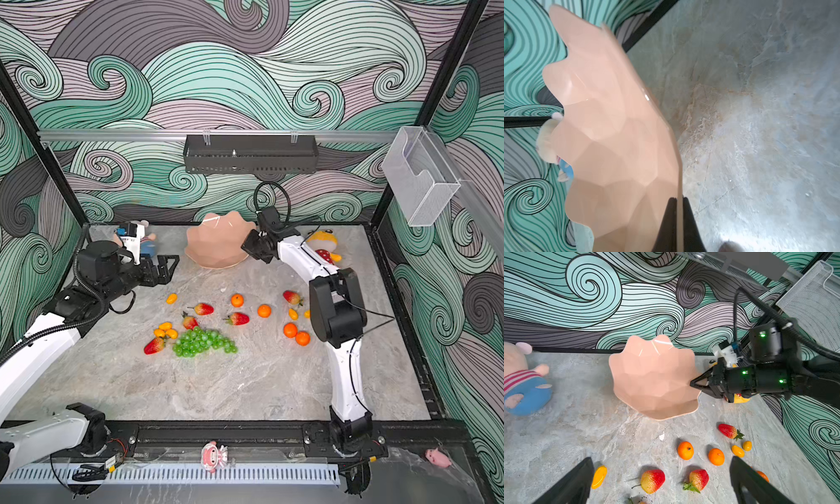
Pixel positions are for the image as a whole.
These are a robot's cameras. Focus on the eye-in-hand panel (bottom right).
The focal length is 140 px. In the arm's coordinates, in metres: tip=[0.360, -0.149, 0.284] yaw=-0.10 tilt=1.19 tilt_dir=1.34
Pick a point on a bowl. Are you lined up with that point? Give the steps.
Bowl: pixel (653, 378)
Spot straight below the gripper: (618, 496)
Error right in the image ~ 0.044 m
Error up in the image ~ 0.250 m
Image right, in the arm's axes = (cos(yaw), sin(yaw)) = (cos(-0.10), sin(-0.10)) = (0.995, -0.100)
Image up, in the arm's axes = (-sin(yaw), cos(yaw)) = (0.100, 0.995)
Move = error right * image right + error up * image up = 0.044 * (0.995, -0.100) + 0.250 * (0.100, 0.995) = (0.069, 0.244) m
Target = tip + move = (0.360, -0.149) + (0.069, 0.244) = (0.429, 0.095) m
Distance to move = sqrt(0.069**2 + 0.244**2) = 0.254 m
Lined up (within 0.02 m)? 0.254 >= 0.02, so no
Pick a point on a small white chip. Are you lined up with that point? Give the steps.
Small white chip: pixel (662, 437)
Spot straight below the gripper: (618, 496)
Error right in the image ~ 0.098 m
Error up in the image ~ 0.124 m
Image right, in the arm's axes = (cos(yaw), sin(yaw)) = (cos(-0.10), sin(-0.10)) = (0.995, -0.100)
Image up, in the arm's axes = (-sin(yaw), cos(yaw)) = (0.100, 0.995)
Move = error right * image right + error up * image up = 0.098 * (0.995, -0.100) + 0.124 * (0.100, 0.995) = (0.110, 0.114) m
Target = tip + move = (0.360, -0.149) + (0.110, 0.114) = (0.470, -0.035) m
Distance to move = sqrt(0.110**2 + 0.114**2) = 0.158 m
Lined up (within 0.02 m)? 0.158 >= 0.02, so no
